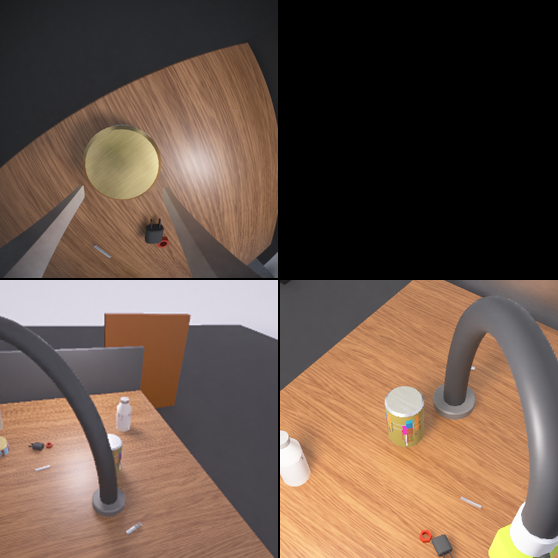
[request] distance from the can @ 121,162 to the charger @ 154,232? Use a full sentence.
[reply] distance from the can @ 121,162 to the charger @ 154,232 is roughly 124 mm
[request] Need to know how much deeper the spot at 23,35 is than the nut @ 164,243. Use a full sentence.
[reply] In this image, the spot at 23,35 is behind the nut @ 164,243 by roughly 501 mm.
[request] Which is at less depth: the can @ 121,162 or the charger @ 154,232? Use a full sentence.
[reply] Comparing the can @ 121,162 with the charger @ 154,232, the nearer to the camera is the can.
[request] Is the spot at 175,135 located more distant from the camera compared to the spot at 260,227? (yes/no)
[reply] No.
